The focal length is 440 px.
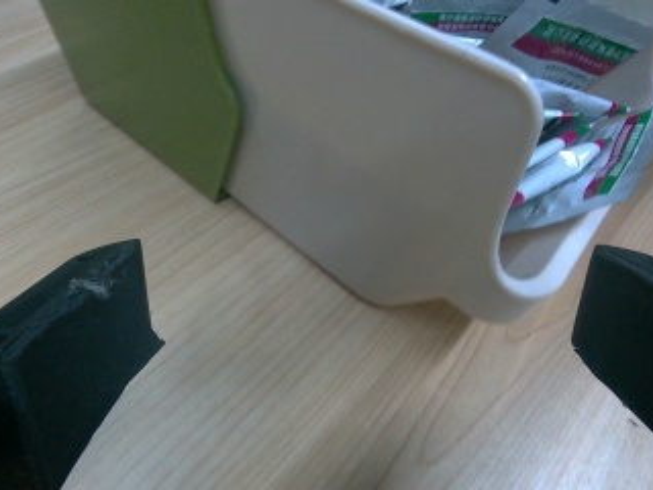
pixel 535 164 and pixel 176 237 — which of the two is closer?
pixel 535 164

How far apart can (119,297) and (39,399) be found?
2.1 cm

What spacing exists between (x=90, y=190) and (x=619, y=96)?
0.785 feet

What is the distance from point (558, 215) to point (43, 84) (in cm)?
28.8

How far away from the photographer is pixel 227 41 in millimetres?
133

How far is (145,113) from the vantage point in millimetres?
200

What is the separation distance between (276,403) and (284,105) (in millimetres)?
100

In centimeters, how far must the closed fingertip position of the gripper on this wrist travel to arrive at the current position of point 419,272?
3.2

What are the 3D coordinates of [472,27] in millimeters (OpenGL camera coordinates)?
(57, 85, -174)

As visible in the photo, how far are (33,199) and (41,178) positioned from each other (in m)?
0.014

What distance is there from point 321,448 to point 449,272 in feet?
0.238

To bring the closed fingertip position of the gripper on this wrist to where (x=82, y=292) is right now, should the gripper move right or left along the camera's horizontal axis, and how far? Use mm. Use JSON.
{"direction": "left", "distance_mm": 47}

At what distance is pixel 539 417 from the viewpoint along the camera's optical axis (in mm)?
155

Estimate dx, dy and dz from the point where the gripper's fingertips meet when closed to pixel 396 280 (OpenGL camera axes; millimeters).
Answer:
(16, -5, -37)

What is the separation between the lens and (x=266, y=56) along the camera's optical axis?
0.124 metres

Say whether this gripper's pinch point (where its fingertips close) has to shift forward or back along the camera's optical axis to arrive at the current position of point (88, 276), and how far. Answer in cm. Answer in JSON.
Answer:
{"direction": "back", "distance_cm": 4.1}

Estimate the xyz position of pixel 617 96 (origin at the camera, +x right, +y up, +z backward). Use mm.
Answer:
(120, 61, -183)

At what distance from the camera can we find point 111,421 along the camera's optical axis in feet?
0.490

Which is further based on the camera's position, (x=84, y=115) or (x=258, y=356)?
(x=84, y=115)

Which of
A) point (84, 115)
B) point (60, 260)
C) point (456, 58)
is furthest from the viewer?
point (84, 115)

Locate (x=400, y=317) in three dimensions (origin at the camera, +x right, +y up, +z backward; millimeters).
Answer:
(29, -29, -176)

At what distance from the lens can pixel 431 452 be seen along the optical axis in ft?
0.483

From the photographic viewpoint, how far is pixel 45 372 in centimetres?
6.1

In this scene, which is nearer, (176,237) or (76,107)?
(176,237)

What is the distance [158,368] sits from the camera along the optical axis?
0.161 metres

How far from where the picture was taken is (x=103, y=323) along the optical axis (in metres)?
0.073

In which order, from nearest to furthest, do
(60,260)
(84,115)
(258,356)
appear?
(258,356), (60,260), (84,115)
